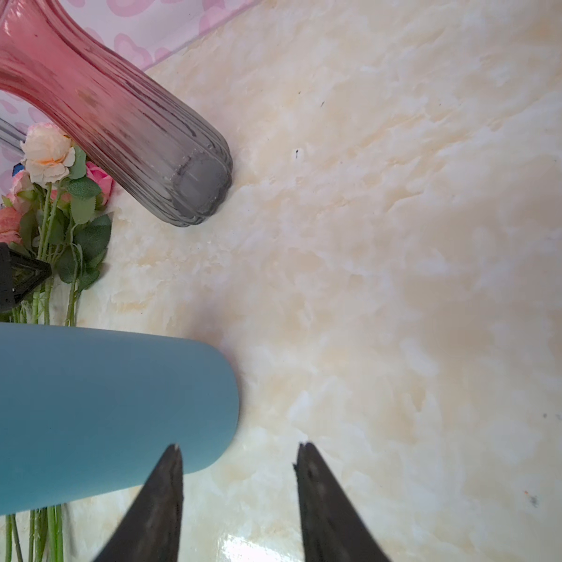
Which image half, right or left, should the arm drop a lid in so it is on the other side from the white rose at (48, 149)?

right

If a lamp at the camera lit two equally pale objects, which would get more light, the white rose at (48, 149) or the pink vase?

the pink vase

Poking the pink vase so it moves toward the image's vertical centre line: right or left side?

left

